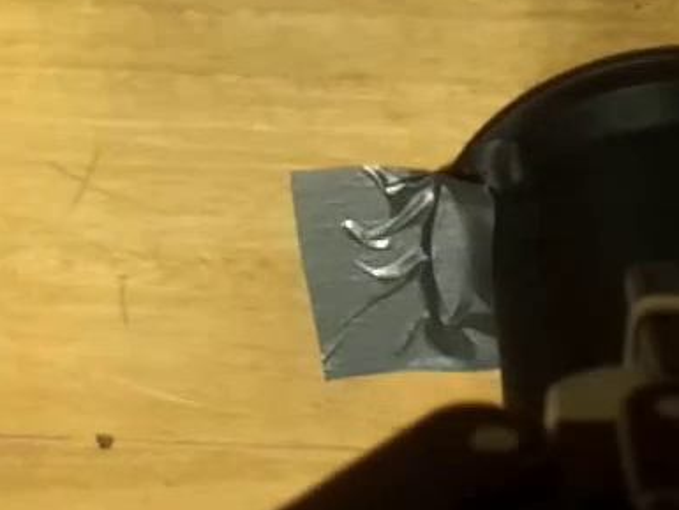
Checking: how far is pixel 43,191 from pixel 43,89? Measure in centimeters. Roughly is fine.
3 cm
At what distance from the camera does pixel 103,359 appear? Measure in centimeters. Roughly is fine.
33 cm
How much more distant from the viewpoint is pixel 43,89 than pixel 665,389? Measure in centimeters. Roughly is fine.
14 cm
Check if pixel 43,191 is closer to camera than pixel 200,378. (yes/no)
Yes
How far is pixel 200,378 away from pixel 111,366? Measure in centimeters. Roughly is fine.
2 cm
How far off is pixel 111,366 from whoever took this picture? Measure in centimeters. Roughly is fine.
33 cm
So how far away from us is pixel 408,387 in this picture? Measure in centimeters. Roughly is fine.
34 cm
